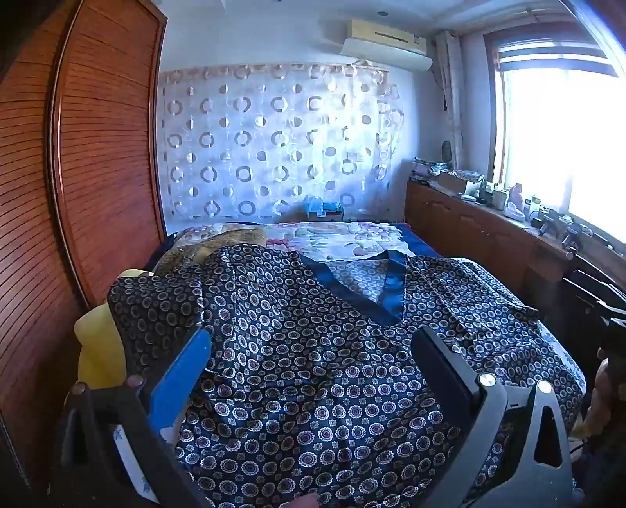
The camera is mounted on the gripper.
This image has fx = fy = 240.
Q: Can you tell me whether point <343, 165> or the bed at pixel <351, 238> is closer to the camera?
A: The bed at pixel <351, 238>.
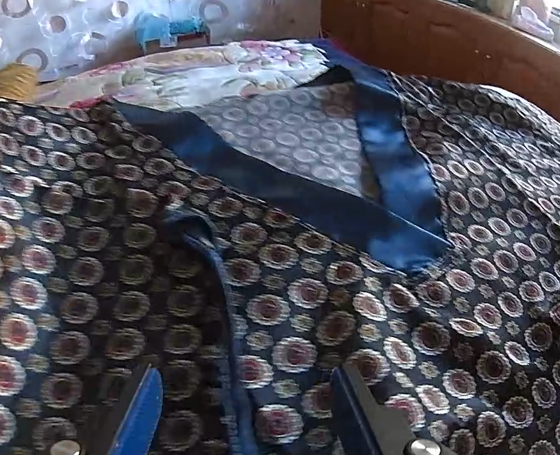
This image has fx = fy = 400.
Q: Can you tell me whether the floral sheet at pixel <200, 77> or point <255, 0> is closer to the camera?
A: The floral sheet at pixel <200, 77>.
